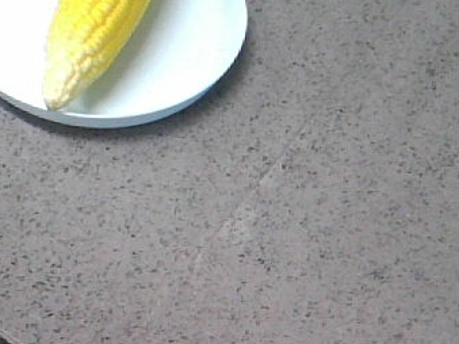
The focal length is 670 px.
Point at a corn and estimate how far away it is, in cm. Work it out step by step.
Position in the image: (104, 0)
Edge pixels: (57, 9), (124, 42)
Apparent span = sqrt((124 - 57)**2 + (42 - 9)**2) = 75 px
Actual span ~ 4.0 cm
Distance = focal length * actual span / apparent span = 670 * 4.0 / 75 = 35.7 cm
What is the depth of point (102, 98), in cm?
39.2
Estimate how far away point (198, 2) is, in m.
0.442
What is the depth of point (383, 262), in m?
0.365
